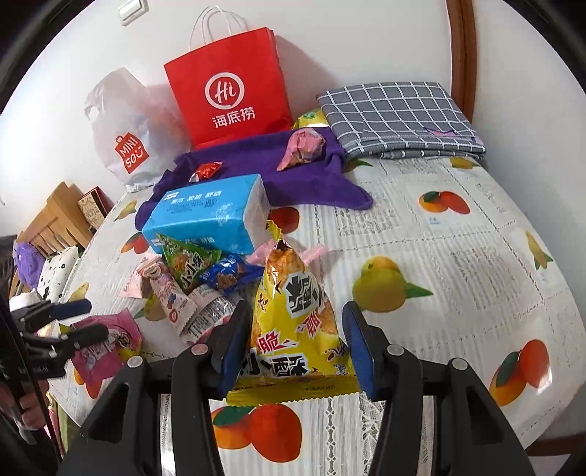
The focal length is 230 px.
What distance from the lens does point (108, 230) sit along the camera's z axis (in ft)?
1.260

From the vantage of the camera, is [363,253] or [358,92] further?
[358,92]

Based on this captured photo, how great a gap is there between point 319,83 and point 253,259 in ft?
1.507

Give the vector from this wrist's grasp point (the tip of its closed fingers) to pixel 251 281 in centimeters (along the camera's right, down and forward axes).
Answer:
(-4.5, -0.6, 8.1)

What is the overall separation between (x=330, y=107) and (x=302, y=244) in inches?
12.98

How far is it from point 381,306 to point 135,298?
0.964 ft

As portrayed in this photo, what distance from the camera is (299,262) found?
98 mm

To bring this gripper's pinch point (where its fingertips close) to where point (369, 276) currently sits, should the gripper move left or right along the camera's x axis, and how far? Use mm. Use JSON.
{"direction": "right", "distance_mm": 68}

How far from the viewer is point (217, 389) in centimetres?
6.2

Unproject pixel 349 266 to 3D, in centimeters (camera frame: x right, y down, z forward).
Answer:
(5.2, 1.7, 22.2)

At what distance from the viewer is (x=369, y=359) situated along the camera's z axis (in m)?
0.071

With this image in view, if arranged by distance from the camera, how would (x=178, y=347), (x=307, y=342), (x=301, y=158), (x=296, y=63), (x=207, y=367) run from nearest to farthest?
1. (x=207, y=367)
2. (x=307, y=342)
3. (x=178, y=347)
4. (x=301, y=158)
5. (x=296, y=63)

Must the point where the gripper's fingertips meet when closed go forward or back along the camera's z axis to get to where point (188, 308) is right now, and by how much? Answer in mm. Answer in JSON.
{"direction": "forward", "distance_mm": 59}

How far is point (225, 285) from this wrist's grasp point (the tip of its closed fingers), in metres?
0.104

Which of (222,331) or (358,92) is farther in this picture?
(358,92)

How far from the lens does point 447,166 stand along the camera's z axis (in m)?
0.321

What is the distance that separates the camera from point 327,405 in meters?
0.140

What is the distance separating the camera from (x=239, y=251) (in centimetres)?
25.1

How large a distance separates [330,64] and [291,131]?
211 millimetres

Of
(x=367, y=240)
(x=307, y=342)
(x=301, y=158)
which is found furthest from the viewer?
(x=301, y=158)

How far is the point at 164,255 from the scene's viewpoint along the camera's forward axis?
212 mm

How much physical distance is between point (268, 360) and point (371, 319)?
121 millimetres

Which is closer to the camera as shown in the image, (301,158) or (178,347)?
(178,347)

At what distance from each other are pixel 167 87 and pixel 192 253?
0.503m

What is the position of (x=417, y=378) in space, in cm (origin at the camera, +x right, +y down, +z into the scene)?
(4.0, 4.3, 5.8)

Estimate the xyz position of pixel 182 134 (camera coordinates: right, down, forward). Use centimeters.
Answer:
(-27.7, -27.6, 44.0)

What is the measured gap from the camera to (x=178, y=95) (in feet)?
1.137
